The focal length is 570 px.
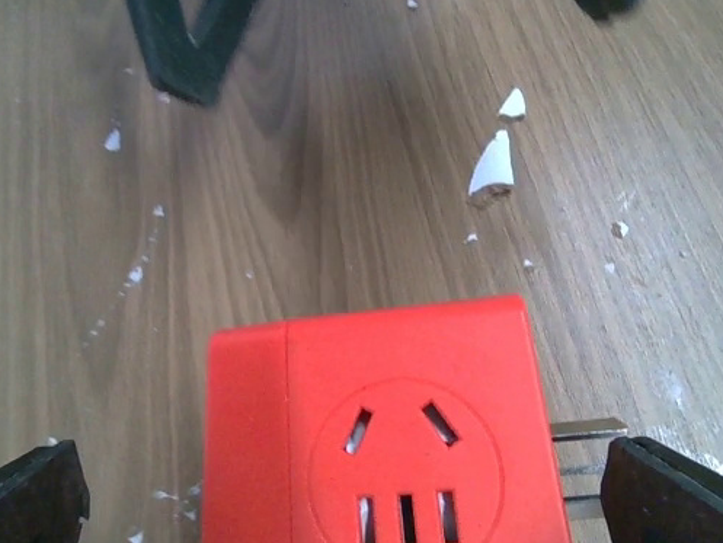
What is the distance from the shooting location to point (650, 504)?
81mm

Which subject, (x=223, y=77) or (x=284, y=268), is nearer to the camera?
(x=223, y=77)

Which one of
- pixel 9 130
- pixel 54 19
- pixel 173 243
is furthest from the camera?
pixel 54 19

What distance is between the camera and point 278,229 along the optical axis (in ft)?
0.594

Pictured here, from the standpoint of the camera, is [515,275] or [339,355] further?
[515,275]

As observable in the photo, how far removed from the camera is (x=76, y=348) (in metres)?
0.175

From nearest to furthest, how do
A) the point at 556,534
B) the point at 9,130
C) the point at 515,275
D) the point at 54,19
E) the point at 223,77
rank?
the point at 556,534 → the point at 223,77 → the point at 515,275 → the point at 9,130 → the point at 54,19

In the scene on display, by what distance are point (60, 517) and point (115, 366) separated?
3.49 inches

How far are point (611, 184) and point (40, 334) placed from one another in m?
0.184

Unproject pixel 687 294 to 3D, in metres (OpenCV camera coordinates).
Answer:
(0.087, 0.006, 0.155)

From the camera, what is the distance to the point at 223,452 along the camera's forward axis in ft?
0.319

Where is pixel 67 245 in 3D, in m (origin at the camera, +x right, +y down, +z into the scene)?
(-0.101, -0.009, 0.191)

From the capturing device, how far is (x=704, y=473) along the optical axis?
75mm

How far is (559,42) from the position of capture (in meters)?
0.193

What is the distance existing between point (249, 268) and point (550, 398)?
0.311 ft

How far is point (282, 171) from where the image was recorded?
0.189 metres

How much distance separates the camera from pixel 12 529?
0.245 feet

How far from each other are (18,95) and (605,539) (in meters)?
0.253

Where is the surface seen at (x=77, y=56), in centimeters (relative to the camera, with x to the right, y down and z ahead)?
(-11.6, -8.8, 22.7)

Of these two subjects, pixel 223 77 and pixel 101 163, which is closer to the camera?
pixel 223 77

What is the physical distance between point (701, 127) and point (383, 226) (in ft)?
0.327

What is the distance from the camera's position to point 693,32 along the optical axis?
0.187 meters

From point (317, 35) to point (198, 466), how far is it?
0.154 metres
